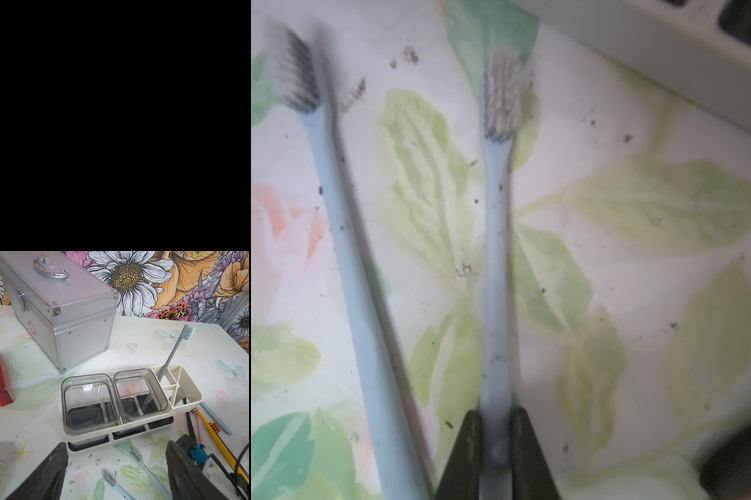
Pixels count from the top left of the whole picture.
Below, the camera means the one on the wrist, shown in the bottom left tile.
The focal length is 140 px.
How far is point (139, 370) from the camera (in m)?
0.24
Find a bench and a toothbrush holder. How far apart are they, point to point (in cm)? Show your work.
Bench: at (31, 419), depth ~ 26.8 cm
Toothbrush holder: at (139, 430), depth ~ 27.9 cm
Offset in the image plane ~ 20.9 cm
Depth offset = 27.9 - 26.8 = 1.1 cm
Total distance = sqrt(offset in the image plane**2 + depth offset**2) = sqrt(20.9**2 + 1.1**2) = 20.9 cm
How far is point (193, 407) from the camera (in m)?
0.23
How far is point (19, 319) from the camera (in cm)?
42.4
